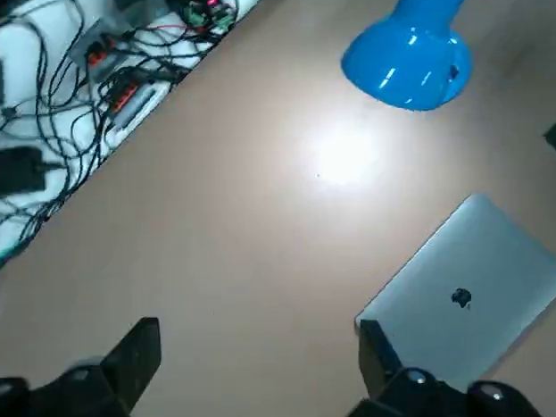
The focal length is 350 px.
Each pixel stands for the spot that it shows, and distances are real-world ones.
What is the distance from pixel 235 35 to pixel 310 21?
13.6 centimetres

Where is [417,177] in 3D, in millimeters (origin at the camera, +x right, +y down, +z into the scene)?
(237, -53, 587)

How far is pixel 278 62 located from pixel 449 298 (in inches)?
19.55

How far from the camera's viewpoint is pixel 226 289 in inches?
23.61

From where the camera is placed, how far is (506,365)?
55.6 cm

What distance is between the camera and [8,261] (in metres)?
0.630

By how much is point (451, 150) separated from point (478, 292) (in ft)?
0.789

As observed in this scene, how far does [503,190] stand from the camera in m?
0.575

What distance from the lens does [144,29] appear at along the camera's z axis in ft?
2.046

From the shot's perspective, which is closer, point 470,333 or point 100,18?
point 470,333

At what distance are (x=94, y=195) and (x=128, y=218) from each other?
3.04 inches

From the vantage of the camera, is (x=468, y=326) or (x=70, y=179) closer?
(x=468, y=326)

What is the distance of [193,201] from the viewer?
61.3 cm

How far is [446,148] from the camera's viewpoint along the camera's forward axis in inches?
23.09

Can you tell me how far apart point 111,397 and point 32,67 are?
2.429 feet

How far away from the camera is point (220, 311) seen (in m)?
0.598

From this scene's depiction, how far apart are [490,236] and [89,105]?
2.394ft

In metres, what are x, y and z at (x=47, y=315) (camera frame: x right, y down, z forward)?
(-0.416, 0.194, 0.620)

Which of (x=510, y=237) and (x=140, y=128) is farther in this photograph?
(x=140, y=128)

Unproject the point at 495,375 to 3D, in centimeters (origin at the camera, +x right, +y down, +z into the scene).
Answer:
(35.7, 27.4, 55.6)

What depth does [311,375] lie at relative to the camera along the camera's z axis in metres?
0.580
